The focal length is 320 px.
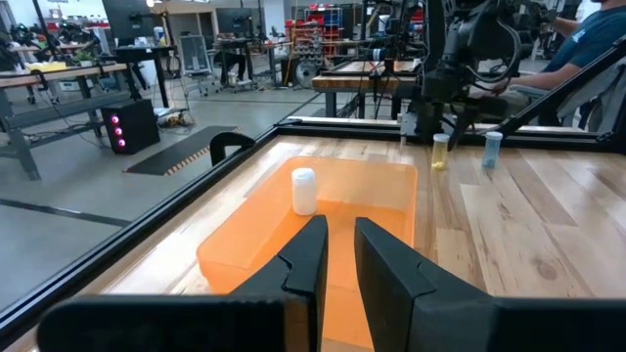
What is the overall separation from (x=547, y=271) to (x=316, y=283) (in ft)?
1.23

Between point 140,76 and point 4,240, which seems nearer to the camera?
point 4,240

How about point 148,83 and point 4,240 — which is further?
point 148,83

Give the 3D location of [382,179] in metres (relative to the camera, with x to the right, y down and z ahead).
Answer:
(0.097, 0.000, 0.457)

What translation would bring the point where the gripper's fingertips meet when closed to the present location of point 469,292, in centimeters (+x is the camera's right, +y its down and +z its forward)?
(1.9, 0.3, -5.0)

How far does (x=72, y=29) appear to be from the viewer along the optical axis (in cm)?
309.4

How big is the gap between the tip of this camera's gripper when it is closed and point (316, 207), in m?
0.36

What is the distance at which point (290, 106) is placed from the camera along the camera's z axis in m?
4.08

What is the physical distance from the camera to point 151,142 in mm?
3333

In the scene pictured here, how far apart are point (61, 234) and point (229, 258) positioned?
2172 millimetres

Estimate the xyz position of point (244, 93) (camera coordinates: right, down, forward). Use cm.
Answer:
(-112.2, -134.6, 496.2)

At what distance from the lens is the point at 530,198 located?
476 millimetres

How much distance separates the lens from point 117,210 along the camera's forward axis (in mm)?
2148

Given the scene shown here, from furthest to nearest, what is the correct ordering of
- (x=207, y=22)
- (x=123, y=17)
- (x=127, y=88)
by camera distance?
(x=207, y=22), (x=127, y=88), (x=123, y=17)

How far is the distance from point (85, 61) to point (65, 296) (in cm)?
322.1

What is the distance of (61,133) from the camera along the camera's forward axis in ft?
10.71

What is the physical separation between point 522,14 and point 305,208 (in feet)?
1.33

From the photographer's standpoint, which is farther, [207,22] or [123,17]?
[207,22]

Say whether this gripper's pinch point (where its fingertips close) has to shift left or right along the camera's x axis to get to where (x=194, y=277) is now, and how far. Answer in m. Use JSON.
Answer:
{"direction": "left", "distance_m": 0.145}

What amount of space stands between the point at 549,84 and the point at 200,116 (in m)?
3.52

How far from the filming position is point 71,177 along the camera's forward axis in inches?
105.88

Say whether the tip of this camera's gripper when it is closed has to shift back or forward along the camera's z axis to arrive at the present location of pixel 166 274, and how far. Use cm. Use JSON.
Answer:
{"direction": "forward", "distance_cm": 24.4}

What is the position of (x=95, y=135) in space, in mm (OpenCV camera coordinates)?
(-2599, -517, 3703)

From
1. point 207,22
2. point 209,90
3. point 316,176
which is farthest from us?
point 209,90

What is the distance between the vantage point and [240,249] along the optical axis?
0.36 m

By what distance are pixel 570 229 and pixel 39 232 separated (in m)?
2.56

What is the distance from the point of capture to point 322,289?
0.08 metres
